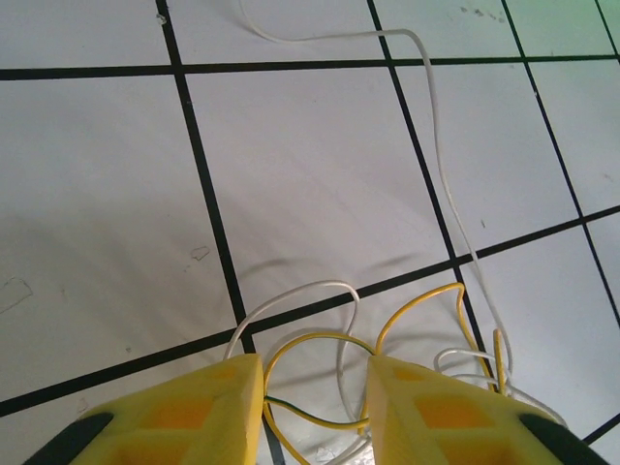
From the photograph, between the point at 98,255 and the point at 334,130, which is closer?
the point at 98,255

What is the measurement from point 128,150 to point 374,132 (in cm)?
10.2

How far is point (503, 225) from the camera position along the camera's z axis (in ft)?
0.626

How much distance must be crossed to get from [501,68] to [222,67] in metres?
0.160

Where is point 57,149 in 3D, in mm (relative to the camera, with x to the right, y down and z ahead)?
(-81, -28, 123)

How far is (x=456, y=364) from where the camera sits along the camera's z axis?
164mm

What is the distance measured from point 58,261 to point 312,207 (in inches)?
3.48

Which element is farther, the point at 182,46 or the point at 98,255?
the point at 182,46

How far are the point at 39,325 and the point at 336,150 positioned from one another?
0.122m

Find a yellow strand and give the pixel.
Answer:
(308, 335)

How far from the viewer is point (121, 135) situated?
0.131 meters

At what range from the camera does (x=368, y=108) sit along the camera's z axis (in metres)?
0.174

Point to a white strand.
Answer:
(437, 145)

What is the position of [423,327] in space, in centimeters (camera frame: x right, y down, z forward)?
(4.9, 3.9, 16.1)

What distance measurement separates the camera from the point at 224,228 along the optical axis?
0.454 ft

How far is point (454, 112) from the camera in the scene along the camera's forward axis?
194 millimetres

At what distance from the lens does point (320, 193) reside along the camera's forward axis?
15.6 cm

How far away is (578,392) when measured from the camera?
187 mm

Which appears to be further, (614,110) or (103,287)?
(614,110)
